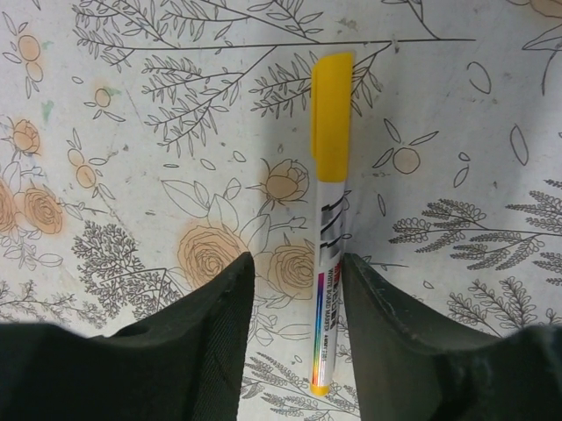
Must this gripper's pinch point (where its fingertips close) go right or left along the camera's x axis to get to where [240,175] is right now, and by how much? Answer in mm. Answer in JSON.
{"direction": "left", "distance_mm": 24}

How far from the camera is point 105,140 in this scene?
0.582ft

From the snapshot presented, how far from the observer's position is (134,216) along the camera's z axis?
18.6 cm

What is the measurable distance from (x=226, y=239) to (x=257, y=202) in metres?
0.025

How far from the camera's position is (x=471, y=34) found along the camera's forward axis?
0.361 ft

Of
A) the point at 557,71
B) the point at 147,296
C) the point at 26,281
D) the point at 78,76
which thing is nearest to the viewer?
the point at 557,71

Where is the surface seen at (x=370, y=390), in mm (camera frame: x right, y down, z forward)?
(23, 46, 94)

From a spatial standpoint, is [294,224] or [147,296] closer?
[294,224]

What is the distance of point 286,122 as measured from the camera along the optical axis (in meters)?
0.141

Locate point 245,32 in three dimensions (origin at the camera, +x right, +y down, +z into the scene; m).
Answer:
(-0.013, -0.063, 0.136)

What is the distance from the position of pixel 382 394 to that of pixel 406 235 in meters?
0.070

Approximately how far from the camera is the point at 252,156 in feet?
0.497

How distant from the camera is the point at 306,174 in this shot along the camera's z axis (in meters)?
0.145

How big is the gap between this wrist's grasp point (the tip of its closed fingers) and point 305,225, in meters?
0.014

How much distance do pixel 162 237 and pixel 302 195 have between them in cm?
7.6

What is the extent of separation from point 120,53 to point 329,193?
4.11 inches

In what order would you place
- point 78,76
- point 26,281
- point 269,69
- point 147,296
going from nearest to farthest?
point 269,69 → point 78,76 → point 147,296 → point 26,281

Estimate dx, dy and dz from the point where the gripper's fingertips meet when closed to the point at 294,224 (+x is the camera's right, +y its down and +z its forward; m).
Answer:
(-0.002, -0.014, 0.005)

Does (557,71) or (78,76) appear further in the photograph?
(78,76)

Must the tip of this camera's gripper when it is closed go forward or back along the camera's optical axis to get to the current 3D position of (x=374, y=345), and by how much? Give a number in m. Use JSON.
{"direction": "back", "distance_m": 0.061}

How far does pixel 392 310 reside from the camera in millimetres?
87

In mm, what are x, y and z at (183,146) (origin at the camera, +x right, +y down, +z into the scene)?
(-41, -27, 162)

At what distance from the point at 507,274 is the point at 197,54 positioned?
0.457 ft

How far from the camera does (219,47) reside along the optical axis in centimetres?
14.2

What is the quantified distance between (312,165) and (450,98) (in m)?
0.053

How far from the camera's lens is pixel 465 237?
130 millimetres

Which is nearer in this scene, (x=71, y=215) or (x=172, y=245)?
(x=172, y=245)
